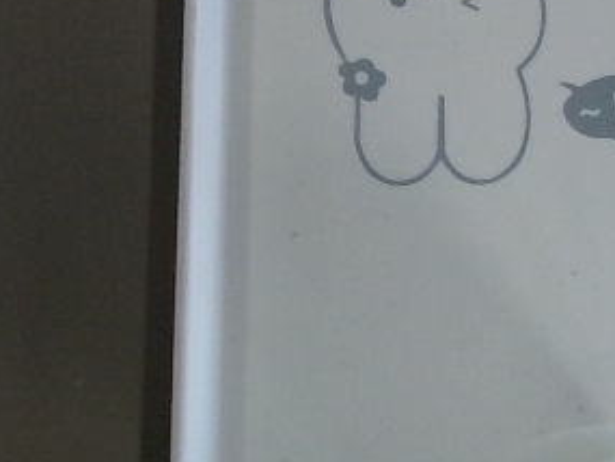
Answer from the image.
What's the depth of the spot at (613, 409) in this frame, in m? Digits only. 0.236
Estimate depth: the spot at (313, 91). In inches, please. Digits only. 8.9
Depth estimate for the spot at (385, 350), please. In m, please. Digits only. 0.230
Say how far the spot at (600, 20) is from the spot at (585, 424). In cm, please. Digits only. 9.6
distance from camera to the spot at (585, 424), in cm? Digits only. 23.5
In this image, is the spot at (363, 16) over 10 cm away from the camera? yes
